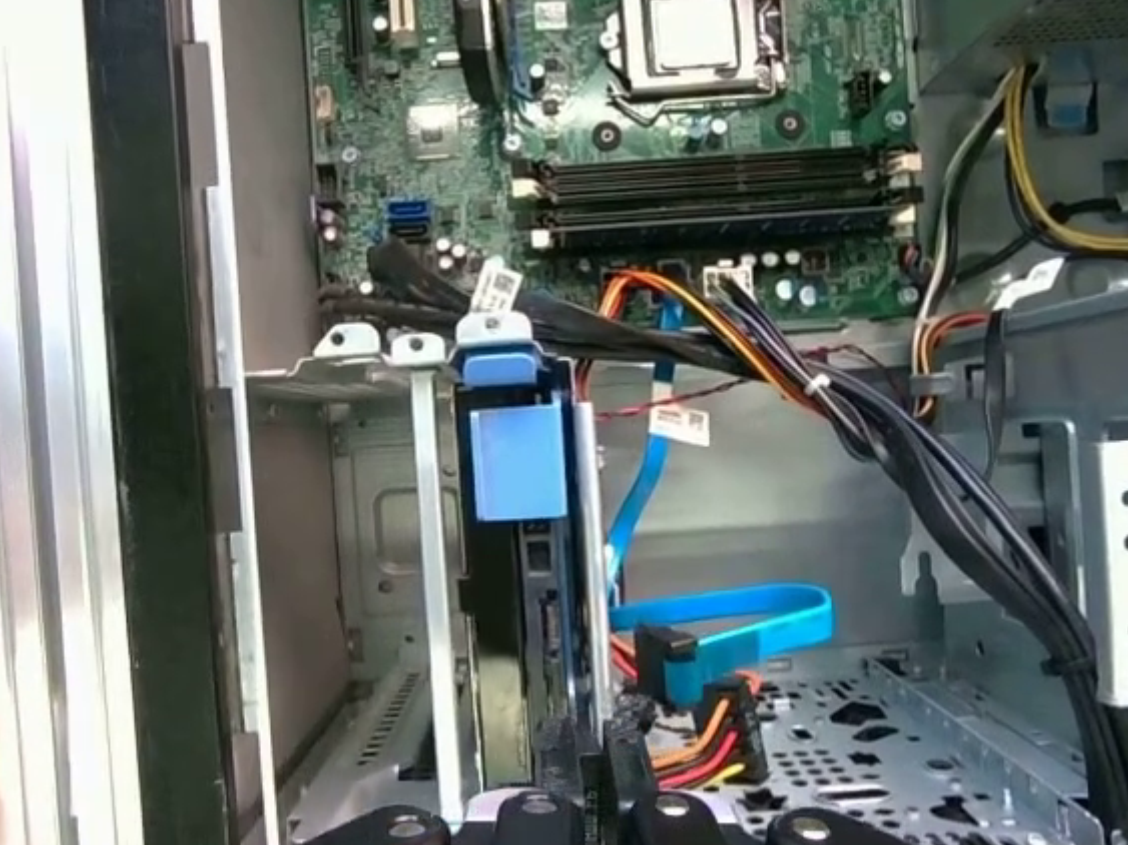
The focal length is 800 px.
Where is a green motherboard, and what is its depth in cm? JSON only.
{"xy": [812, 91], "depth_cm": 32.1}
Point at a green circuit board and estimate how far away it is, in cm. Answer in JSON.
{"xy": [397, 125], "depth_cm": 32.2}
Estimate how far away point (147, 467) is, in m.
0.167
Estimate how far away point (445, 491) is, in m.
0.195
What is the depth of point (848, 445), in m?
0.272
